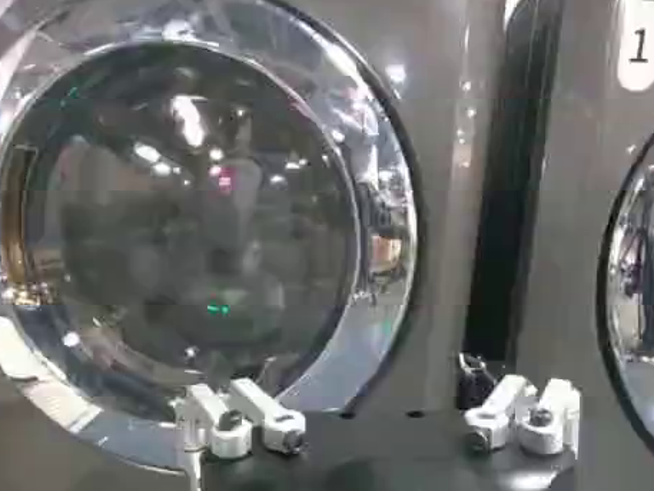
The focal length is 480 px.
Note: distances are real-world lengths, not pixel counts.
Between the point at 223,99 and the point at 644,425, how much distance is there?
63.2 cm

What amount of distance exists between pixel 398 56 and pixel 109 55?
13.35 inches

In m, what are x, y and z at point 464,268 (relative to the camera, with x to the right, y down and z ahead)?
(0.169, 0.028, 0.576)

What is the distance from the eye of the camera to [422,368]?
1.883ft

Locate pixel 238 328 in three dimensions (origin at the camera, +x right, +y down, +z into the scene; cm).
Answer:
(-11.5, 10.8, 62.2)

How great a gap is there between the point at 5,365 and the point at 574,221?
74.3 cm

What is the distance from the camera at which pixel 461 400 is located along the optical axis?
60.6 cm

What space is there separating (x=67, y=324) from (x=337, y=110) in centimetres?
47.0

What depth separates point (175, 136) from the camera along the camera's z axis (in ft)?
2.01

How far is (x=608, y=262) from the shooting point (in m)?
0.52

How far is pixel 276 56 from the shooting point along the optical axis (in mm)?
542

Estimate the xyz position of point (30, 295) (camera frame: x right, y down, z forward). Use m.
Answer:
(-0.400, 0.068, 0.655)

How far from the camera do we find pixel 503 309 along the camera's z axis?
22.72 inches

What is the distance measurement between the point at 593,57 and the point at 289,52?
1.081 ft

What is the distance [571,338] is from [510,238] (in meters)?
0.14

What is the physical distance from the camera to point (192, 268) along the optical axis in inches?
24.70

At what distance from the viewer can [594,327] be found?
52.4 cm

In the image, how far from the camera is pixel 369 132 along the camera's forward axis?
537 millimetres
